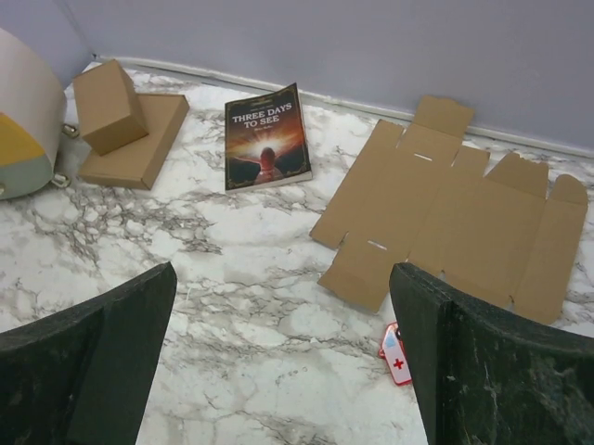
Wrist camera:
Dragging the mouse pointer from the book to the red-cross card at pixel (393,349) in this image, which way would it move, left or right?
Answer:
Right
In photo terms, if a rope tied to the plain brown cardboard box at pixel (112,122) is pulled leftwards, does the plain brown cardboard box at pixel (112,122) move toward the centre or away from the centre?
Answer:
Away from the centre
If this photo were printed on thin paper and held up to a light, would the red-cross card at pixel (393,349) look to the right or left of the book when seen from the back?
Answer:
Left
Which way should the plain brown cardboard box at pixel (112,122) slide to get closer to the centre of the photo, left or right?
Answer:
Right
